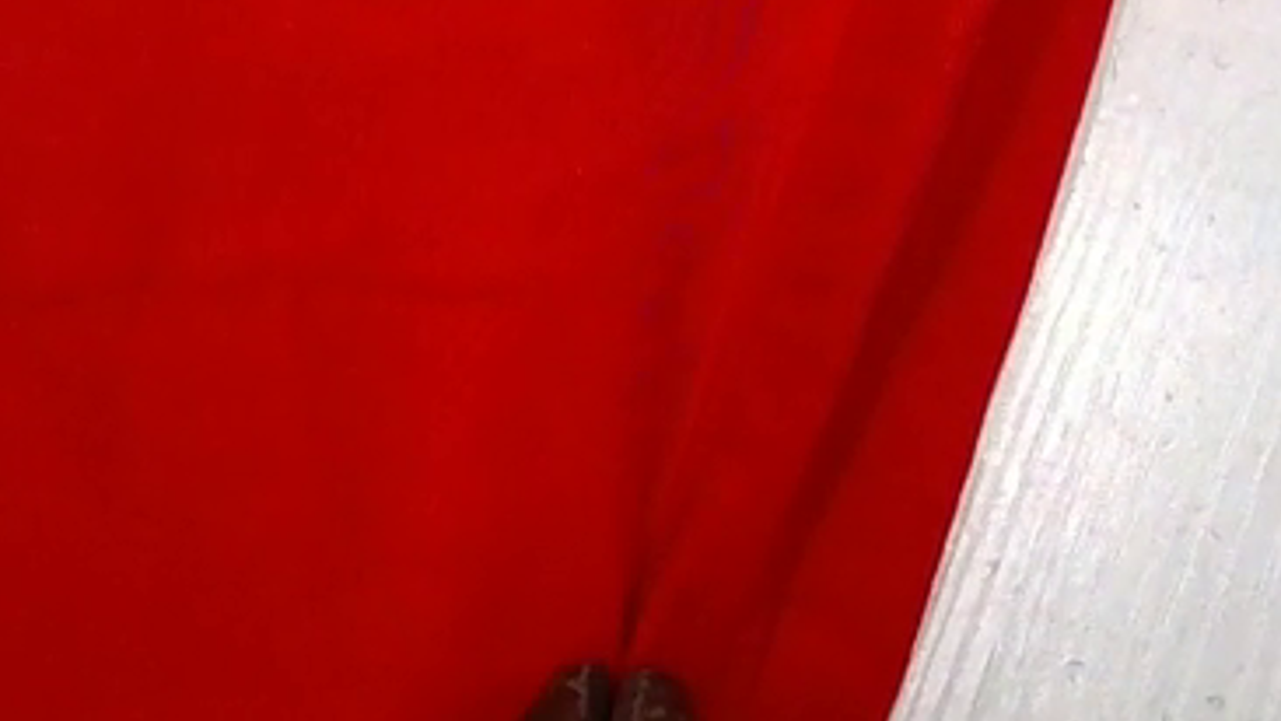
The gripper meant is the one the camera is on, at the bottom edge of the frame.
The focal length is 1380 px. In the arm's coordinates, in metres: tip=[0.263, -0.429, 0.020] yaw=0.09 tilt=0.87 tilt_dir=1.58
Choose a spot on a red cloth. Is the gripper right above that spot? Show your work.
Red cloth: at (278, 225)
Where the gripper would land: (615, 701)
Error right in the picture ≈ -0.037 m
Error up in the picture ≈ 0.051 m
Picture right, in the arm's axes = (cos(yaw), sin(yaw)) = (cos(0.09), sin(0.09)) = (0.996, 0.090)
Picture up, in the arm's axes = (-sin(yaw), cos(yaw)) = (-0.090, 0.996)
Move = error right × picture right + error up × picture up = -0.037 × (0.996, 0.090) + 0.051 × (-0.090, 0.996) = (-0.041, 0.047) m
Target = tip + move = (0.263, -0.429) + (-0.041, 0.047) = (0.222, -0.382) m
Distance to move = √((-0.041)² + 0.047²) = 0.062 m
Lined up (within 0.02 m)? 0.062 ≥ 0.02, so no
